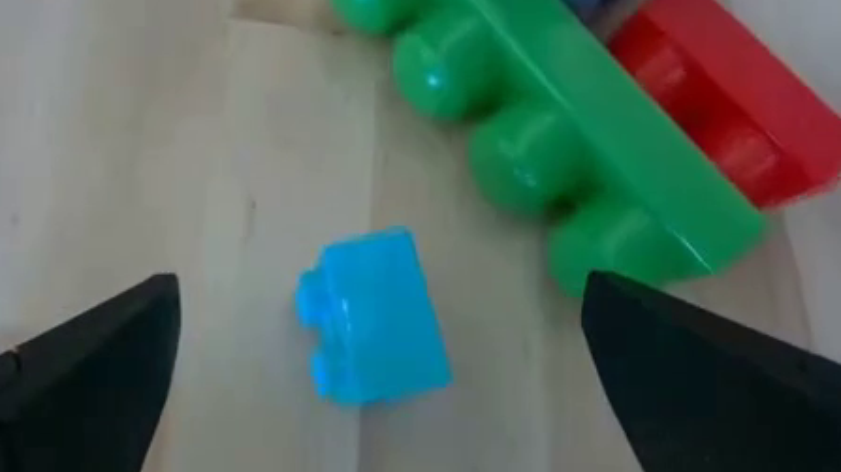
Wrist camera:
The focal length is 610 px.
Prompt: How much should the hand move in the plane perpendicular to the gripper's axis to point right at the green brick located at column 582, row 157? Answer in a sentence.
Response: You point straight at the green brick located at column 582, row 157 after moving 0.050 meters to the right and 0.013 meters up.

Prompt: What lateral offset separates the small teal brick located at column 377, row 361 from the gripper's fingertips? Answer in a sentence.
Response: The left-right offset of the small teal brick located at column 377, row 361 with respect to the end effector is 0.001 meters to the left.

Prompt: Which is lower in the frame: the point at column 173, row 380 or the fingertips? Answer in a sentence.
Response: The point at column 173, row 380 is lower in the frame.

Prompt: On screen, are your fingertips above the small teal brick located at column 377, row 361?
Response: Yes.

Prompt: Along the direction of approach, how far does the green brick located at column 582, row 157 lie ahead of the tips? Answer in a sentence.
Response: The forward distance from the fingertips along the gripper's axis to the green brick located at column 582, row 157 is 0.044 meters.

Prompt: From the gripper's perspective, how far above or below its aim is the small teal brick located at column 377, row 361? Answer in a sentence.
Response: Relative to where the jaws point in the wrist view, the small teal brick located at column 377, row 361 is 0.016 meters down.

